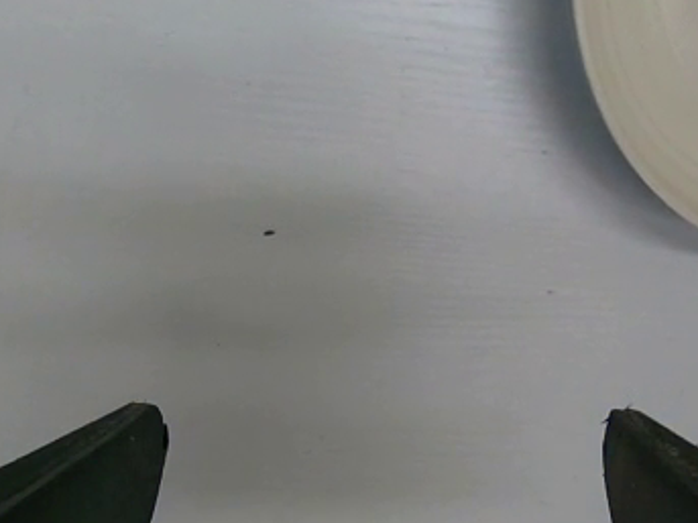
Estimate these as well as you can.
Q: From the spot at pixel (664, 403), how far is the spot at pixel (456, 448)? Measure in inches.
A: 3.5 inches
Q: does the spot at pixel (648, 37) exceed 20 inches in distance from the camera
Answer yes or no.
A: no
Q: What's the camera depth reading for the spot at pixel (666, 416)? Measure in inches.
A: 12.7 inches
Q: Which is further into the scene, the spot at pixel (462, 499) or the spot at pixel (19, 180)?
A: the spot at pixel (462, 499)
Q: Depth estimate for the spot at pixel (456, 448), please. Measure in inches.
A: 12.7 inches
